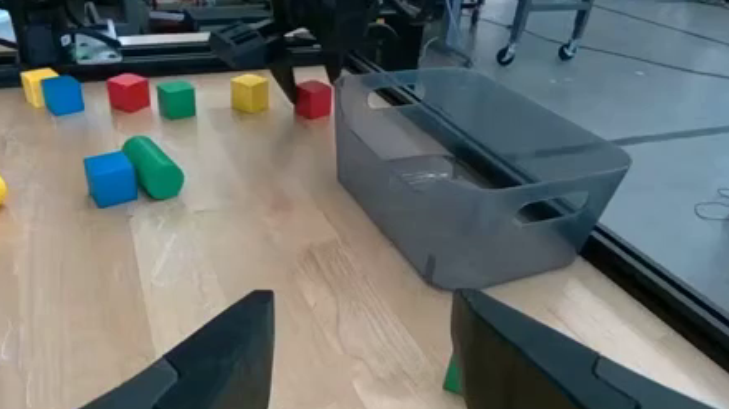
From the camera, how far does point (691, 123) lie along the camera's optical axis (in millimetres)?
3163

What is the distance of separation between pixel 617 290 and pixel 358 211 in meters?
0.190

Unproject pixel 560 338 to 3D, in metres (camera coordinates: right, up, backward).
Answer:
(0.029, -0.020, -0.083)

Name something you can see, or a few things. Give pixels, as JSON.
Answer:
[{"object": "grey bin", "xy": [476, 174]}]

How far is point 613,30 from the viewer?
15.071ft

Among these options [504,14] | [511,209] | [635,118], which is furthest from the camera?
[504,14]

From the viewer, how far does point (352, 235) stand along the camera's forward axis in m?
0.398

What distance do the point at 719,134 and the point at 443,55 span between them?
5.491ft

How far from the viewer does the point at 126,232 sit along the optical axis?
36.7 centimetres

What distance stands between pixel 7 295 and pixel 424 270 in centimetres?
26.0

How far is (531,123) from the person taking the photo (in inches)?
17.34

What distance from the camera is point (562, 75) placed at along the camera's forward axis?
3.694m

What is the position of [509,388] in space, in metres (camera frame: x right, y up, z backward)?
(0.021, -0.027, -0.081)

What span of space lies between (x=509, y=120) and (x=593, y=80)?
356.3 centimetres

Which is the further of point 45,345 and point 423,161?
point 423,161

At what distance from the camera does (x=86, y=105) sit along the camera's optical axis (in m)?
0.549

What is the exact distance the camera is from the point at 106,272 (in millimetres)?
329

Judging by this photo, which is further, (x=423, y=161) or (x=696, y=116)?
(x=696, y=116)
